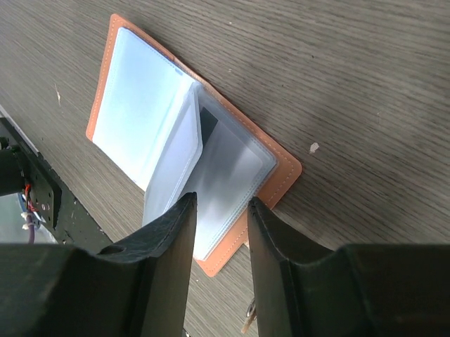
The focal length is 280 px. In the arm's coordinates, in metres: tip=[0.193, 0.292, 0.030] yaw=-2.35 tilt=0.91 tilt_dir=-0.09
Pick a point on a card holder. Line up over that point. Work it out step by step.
Card holder: at (209, 154)
Going straight down, the gripper lands at: (229, 197)
Gap right in the picture ≈ -0.013 m
Gap up in the picture ≈ 0.023 m
Picture right, in the arm's axes = (cos(yaw), sin(yaw)) = (cos(-2.35), sin(-2.35)) = (-0.703, -0.711)
Picture up, in the arm's axes = (-sin(yaw), cos(yaw)) = (0.711, -0.703)
Move = gap right × picture right + gap up × picture up = -0.013 × (-0.703, -0.711) + 0.023 × (0.711, -0.703) = (0.025, -0.007) m
Goal = tip + move = (0.193, 0.292) + (0.025, -0.007) = (0.218, 0.285) m
Length of the move = √(0.025² + (-0.007)²) = 0.026 m
Lined up before moving (within 0.02 m)? 0.026 ≥ 0.02, so no
